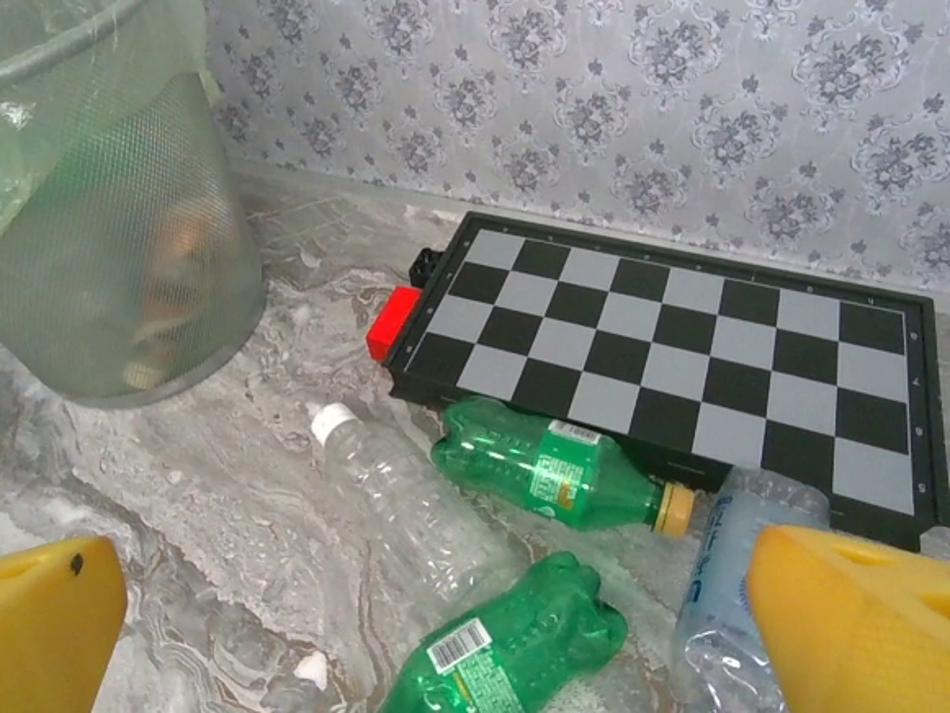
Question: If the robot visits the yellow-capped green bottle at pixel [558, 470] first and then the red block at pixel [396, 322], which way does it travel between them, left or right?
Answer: left

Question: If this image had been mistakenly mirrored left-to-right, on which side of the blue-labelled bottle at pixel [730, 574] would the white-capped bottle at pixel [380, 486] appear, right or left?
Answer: right

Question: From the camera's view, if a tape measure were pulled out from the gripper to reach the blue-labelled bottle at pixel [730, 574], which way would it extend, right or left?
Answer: right

